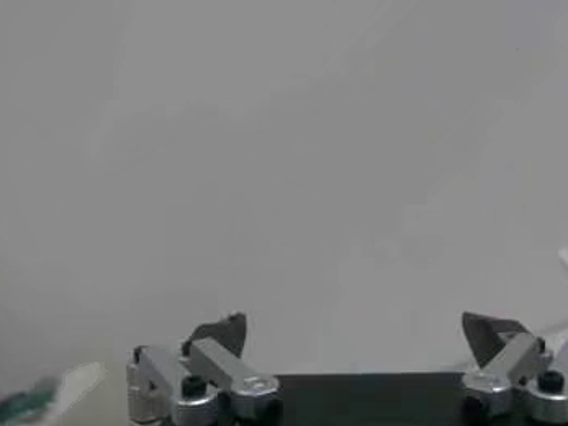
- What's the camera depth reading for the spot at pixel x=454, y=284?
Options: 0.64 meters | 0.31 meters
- 0.64 meters
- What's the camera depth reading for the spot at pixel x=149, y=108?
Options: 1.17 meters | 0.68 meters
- 0.68 meters
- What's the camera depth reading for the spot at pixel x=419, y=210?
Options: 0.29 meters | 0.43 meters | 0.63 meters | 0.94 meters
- 0.63 meters
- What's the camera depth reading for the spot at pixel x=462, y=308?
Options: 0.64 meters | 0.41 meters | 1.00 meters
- 0.64 meters
